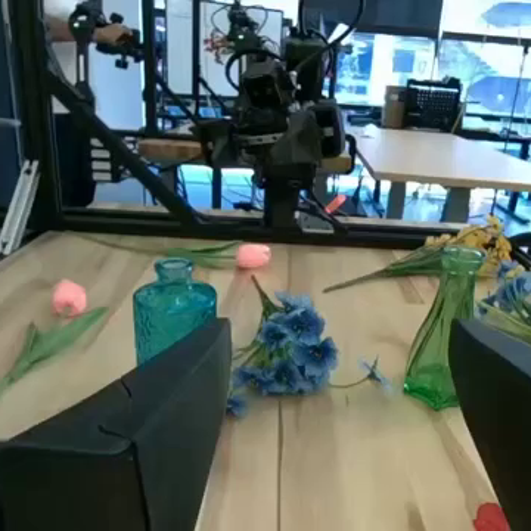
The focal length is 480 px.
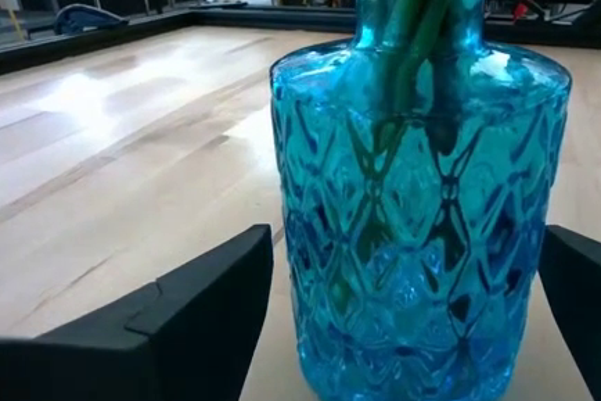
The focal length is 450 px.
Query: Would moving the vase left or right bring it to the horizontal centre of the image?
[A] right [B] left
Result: B
